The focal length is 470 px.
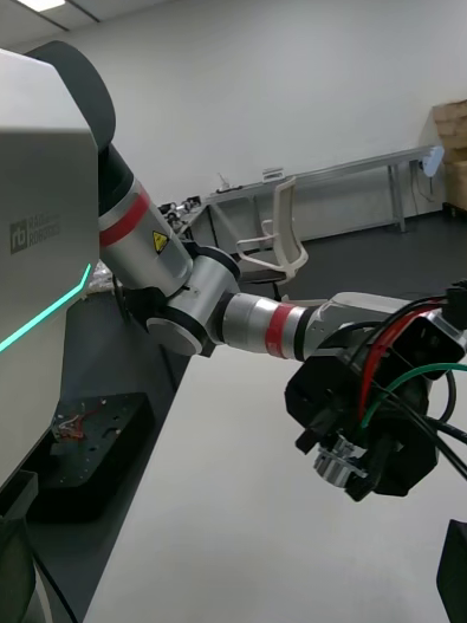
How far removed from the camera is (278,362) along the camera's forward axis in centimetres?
113.3

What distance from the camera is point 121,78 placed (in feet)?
15.17

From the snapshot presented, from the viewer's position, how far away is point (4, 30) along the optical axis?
418.4cm

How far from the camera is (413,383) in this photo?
35.3 cm

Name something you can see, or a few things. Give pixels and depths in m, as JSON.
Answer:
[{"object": "socket", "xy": [339, 466], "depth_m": 0.290}]

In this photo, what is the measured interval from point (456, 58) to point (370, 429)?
5014mm

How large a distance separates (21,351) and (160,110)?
491.4 centimetres

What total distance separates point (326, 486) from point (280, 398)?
0.28 m

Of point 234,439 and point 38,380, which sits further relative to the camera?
point 234,439

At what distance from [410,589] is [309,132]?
15.274 feet

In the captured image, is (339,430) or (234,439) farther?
(234,439)

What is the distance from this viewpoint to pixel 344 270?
4.05m

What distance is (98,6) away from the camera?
413.5cm

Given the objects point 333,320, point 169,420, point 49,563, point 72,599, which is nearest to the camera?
point 333,320

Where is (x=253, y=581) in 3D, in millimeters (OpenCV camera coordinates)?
(25, 339, 582)

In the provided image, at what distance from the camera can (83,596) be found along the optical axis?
1.54 meters

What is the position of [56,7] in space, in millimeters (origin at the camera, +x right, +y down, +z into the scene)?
(-1524, -2617, 3959)

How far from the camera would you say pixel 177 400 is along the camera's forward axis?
42.19 inches
